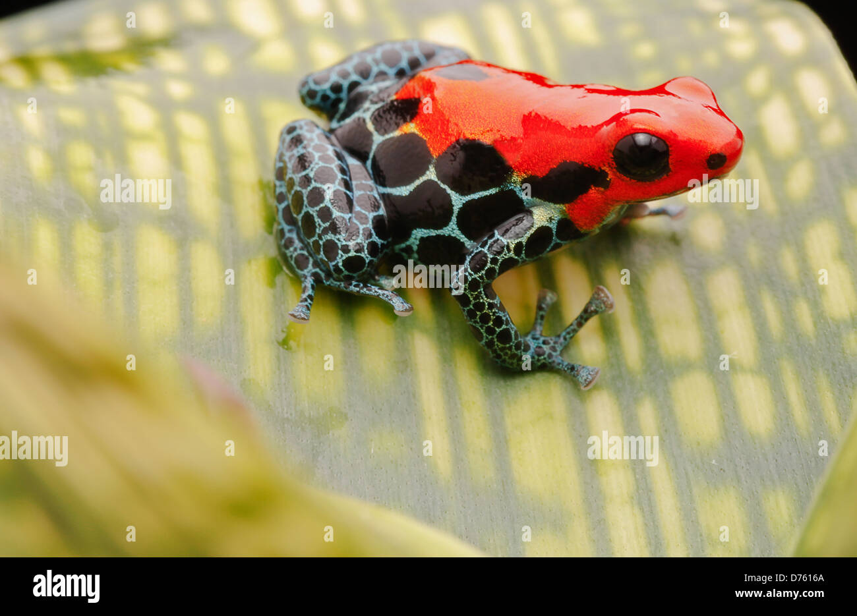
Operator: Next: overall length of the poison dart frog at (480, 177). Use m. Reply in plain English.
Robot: It comes to about 0.017 meters.
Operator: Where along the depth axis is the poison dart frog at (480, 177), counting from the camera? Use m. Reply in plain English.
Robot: About 0.044 meters.
